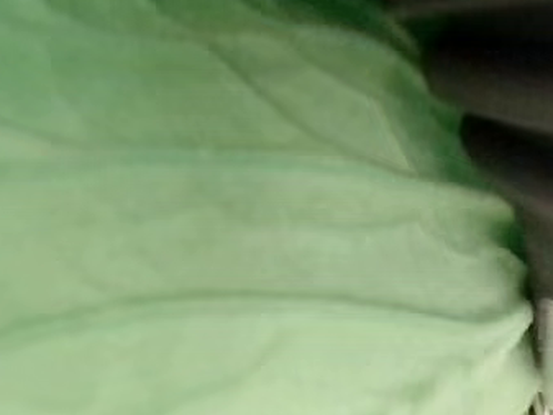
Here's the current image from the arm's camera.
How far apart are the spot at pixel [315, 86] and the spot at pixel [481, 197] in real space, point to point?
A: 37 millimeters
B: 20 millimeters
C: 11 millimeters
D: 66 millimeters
A: 37 millimeters
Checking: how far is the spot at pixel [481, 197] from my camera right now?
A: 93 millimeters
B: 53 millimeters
A: 93 millimeters
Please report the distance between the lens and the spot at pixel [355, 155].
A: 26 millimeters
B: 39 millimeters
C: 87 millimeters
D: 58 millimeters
C: 87 millimeters
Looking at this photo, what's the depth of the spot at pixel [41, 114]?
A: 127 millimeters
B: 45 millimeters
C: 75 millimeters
C: 75 millimeters
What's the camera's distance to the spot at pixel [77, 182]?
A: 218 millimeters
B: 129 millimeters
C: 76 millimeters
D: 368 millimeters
C: 76 millimeters
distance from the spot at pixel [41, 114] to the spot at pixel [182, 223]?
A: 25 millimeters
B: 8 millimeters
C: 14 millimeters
A: 25 millimeters
